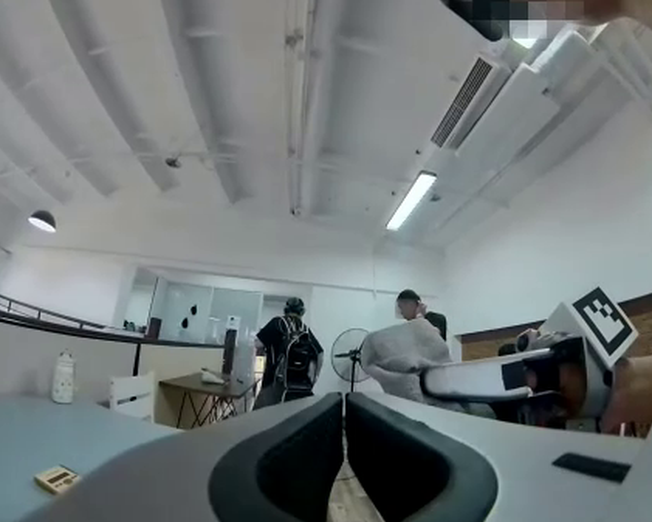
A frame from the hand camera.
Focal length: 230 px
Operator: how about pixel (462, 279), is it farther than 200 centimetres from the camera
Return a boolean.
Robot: True
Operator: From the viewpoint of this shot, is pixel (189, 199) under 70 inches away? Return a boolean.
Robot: False
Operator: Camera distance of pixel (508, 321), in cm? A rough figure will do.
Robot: 263 centimetres
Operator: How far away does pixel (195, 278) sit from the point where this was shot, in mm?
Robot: 4642 millimetres
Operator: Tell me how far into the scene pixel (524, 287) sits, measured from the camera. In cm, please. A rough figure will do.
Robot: 248 centimetres
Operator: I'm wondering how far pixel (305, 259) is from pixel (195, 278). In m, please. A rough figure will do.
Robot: 2.47 metres
